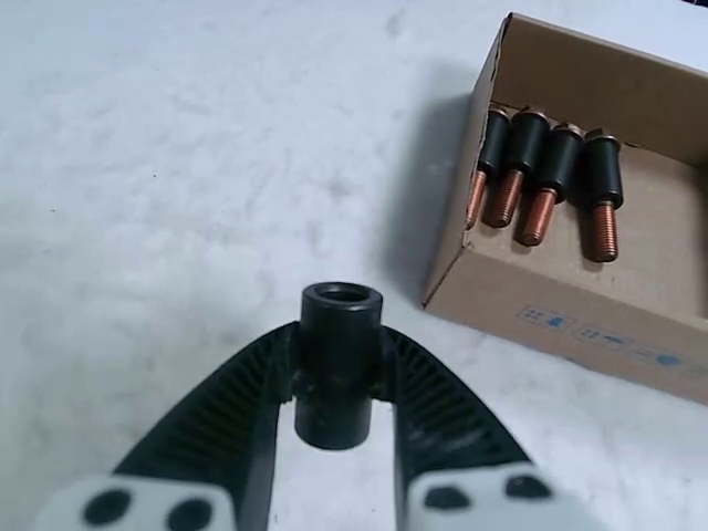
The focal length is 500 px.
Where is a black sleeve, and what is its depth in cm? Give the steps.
Pixel: (337, 358)
Endpoints: (343, 282), (343, 449)
Apparent size = 449 - 282 = 167 px
True size ≈ 4.4 cm
Distance from the camera = focal length · true size / apparent size = 500 · 4.4 / 167 = 13.2 cm
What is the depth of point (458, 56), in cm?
30.7
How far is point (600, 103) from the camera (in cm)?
26.5
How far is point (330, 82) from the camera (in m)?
0.279
